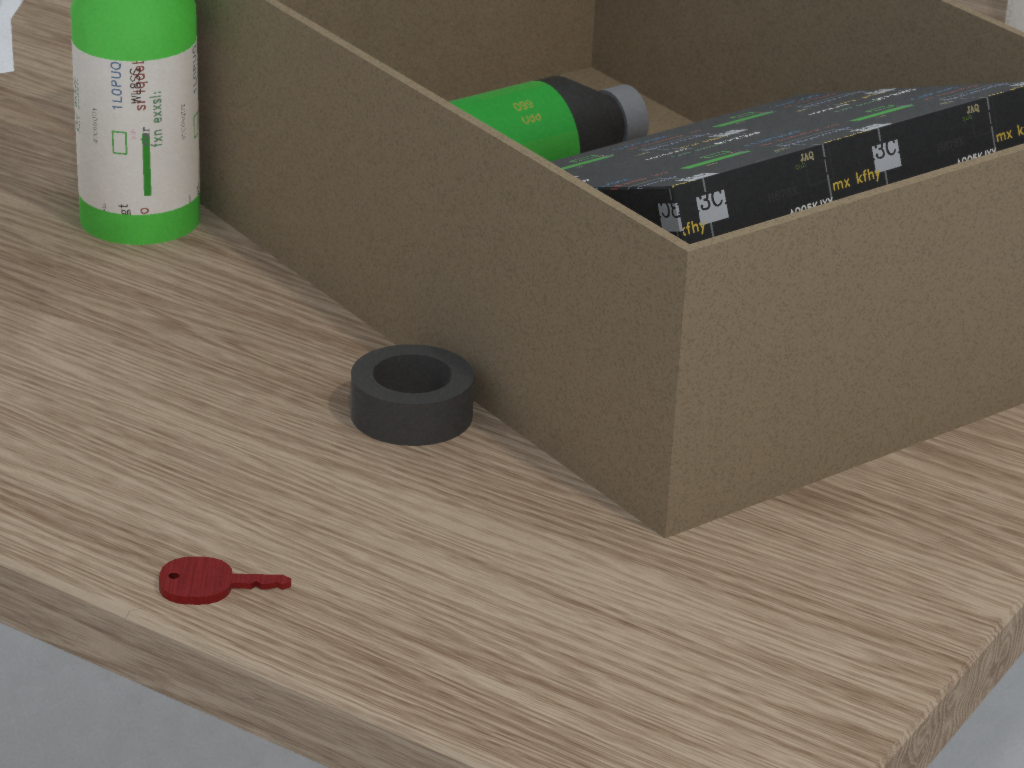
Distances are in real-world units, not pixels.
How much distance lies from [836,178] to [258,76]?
0.892 ft

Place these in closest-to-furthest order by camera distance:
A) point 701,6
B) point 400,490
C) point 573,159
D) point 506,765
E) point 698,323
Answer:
point 506,765
point 698,323
point 400,490
point 573,159
point 701,6

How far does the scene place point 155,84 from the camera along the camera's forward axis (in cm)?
114.6

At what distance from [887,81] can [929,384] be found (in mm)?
207

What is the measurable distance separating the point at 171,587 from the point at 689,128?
353 millimetres

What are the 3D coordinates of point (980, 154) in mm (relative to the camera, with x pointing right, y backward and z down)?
(190, -1065, -93)

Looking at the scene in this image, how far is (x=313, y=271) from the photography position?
3.772 ft

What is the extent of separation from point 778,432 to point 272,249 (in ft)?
0.936

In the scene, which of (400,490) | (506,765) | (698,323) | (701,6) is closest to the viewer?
(506,765)

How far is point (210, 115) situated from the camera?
1189 millimetres

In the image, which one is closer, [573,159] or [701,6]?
[573,159]

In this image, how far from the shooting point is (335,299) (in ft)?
3.741

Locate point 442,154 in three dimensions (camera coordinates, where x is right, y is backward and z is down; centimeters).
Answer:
(-2.8, -103.9, -9.1)

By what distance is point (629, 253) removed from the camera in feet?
3.129

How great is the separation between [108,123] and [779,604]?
394 mm

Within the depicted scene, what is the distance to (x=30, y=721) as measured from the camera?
1.886m

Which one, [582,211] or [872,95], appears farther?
[872,95]

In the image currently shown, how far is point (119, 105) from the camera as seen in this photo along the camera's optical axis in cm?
114.8

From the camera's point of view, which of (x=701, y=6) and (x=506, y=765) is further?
(x=701, y=6)

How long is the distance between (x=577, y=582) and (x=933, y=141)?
0.796ft

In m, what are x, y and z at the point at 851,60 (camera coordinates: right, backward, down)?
(0.157, -1.212, -0.150)

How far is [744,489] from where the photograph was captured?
999mm

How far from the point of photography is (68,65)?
1360 mm
